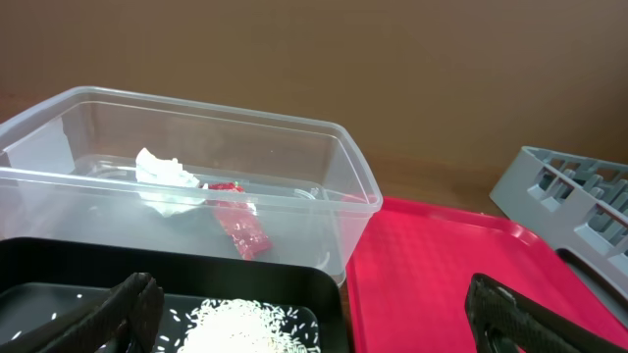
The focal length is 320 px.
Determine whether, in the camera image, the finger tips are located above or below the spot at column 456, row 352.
above
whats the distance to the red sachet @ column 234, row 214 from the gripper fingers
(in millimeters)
170 millimeters
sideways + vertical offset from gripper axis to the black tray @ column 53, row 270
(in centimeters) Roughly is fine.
20 centimeters left and 10 centimeters down
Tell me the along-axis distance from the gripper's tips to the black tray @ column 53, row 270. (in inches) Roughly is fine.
5 inches
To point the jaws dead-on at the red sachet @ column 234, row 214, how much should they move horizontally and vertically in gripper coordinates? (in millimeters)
64 millimeters left and 65 millimeters down
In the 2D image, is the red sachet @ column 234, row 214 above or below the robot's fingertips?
above
